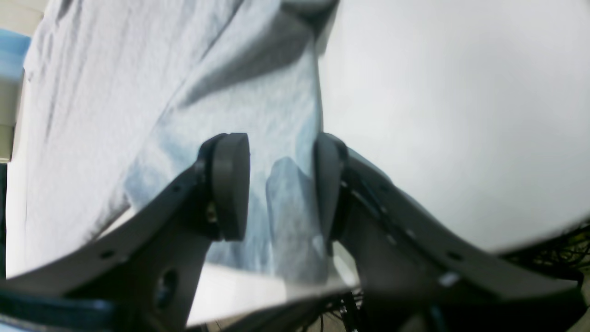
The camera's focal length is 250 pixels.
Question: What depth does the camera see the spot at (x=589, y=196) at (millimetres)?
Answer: 66 mm

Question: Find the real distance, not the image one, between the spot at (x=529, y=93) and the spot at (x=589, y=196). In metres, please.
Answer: 0.032 m

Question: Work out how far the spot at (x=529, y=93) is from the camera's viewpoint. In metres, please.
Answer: 0.075 m

